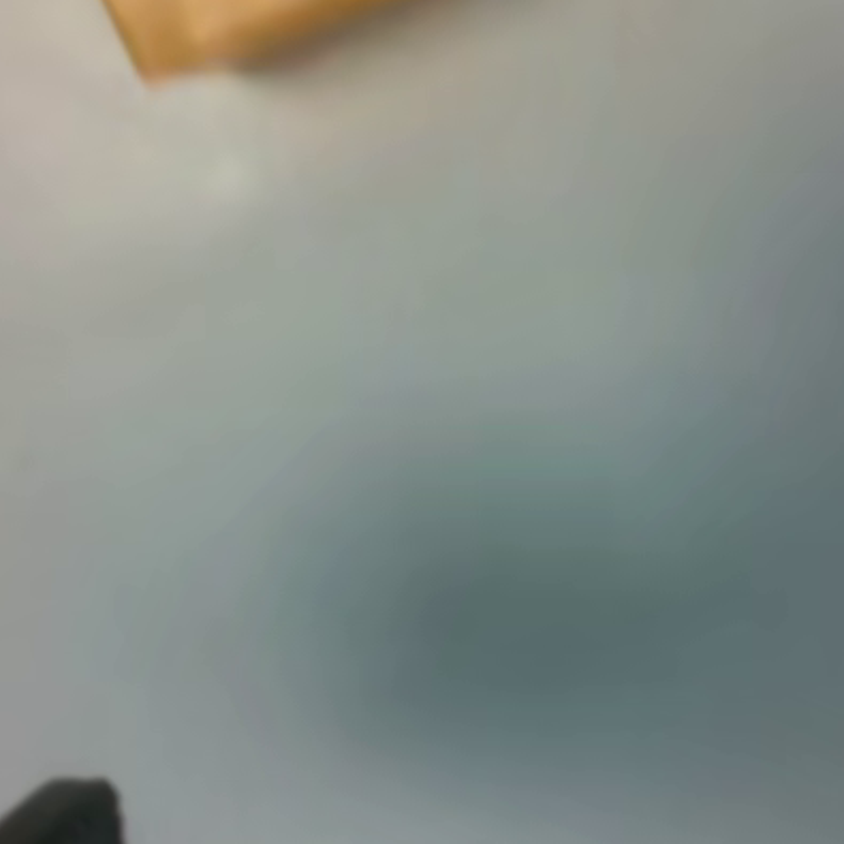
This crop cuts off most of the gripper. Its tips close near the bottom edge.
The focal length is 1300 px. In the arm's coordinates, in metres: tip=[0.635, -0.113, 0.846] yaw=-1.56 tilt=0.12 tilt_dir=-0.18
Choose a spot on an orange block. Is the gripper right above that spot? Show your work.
Orange block: at (172, 35)
Spot straight below the gripper: (469, 561)
Error right in the image ≈ -0.039 m
Error up in the image ≈ 0.073 m
Image right, in the arm's axes = (cos(yaw), sin(yaw)) = (cos(-1.56), sin(-1.56)) = (0.011, -1.000)
Image up, in the arm's axes = (-sin(yaw), cos(yaw)) = (1.000, 0.011)
Move = error right × image right + error up × image up = -0.039 × (0.011, -1.000) + 0.073 × (1.000, 0.011) = (0.073, 0.040) m
Target = tip + move = (0.635, -0.113) + (0.073, 0.040) = (0.708, -0.073) m
Length of the move = √(0.073² + 0.040²) = 0.083 m
Lined up (within 0.02 m)? 0.083 ≥ 0.02, so no
